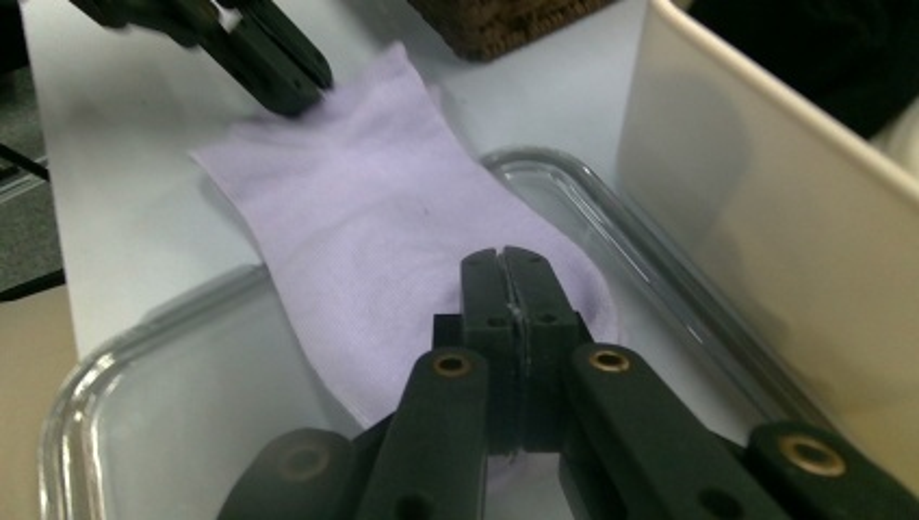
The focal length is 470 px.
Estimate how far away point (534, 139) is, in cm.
19.3
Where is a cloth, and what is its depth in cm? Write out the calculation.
Position in the image: (363, 193)
Edges: (287, 311), (504, 189)
Size in the image = √((504 − 287)² + (311 − 189)²) = 249 px
Physical size ≈ 8.4 cm
Distance from the camera = focal length × physical size ÷ size in the image = 470 × 8.4 ÷ 249 = 15.9 cm
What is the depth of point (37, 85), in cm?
24.1
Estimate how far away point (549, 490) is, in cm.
11.8
